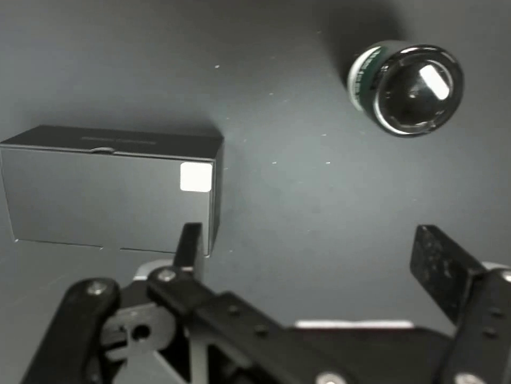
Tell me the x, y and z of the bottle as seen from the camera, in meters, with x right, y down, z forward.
(0.118, -0.067, 0.254)
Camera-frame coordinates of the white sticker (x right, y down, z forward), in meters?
(-0.036, -0.015, 0.350)
